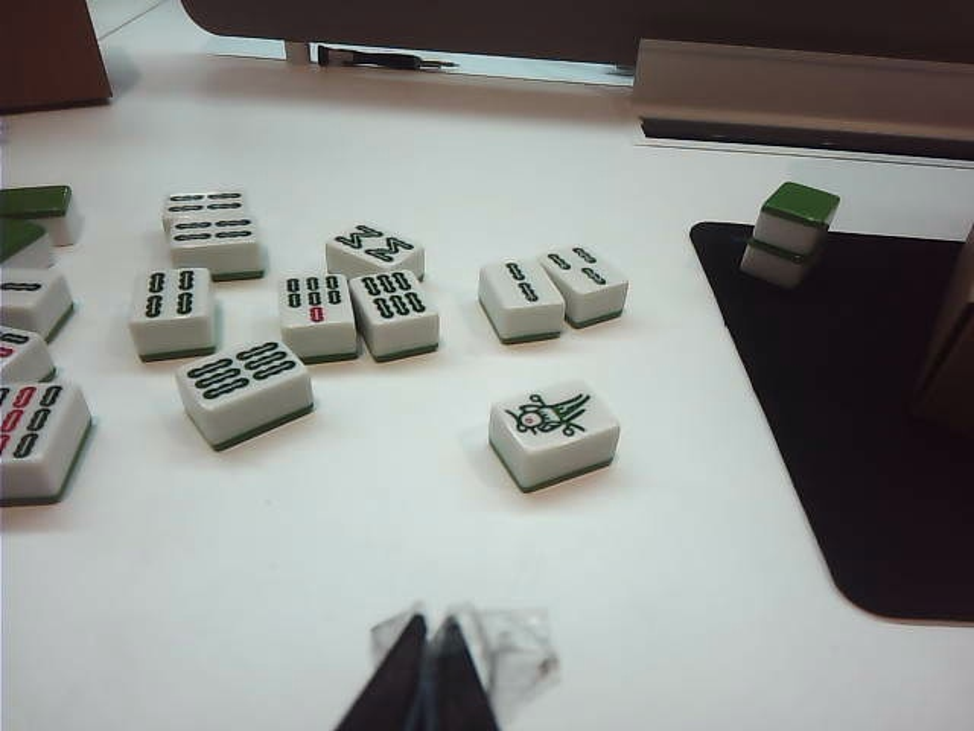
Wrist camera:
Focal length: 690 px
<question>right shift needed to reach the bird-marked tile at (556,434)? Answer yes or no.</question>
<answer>Yes</answer>
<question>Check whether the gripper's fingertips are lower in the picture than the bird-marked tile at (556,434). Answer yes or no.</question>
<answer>Yes</answer>
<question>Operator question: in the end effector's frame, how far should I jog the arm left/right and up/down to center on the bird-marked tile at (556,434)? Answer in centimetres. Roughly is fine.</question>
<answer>Right by 3 centimetres, down by 7 centimetres</answer>
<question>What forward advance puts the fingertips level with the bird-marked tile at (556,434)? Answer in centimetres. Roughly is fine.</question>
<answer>15 centimetres</answer>
